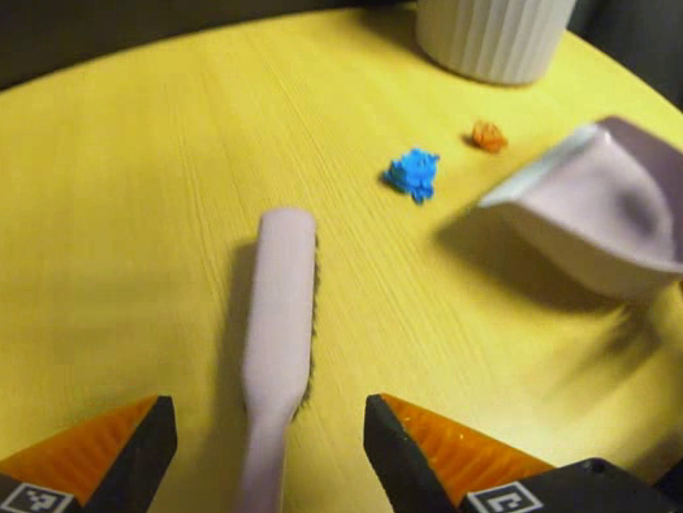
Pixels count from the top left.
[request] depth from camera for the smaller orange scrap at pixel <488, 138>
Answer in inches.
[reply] 14.3
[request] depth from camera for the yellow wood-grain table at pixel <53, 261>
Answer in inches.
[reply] 11.0
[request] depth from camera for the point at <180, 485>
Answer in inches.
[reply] 7.8
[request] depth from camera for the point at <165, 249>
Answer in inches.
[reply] 11.5
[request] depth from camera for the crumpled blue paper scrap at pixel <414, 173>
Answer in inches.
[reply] 12.6
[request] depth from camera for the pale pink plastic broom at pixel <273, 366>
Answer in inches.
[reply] 7.7
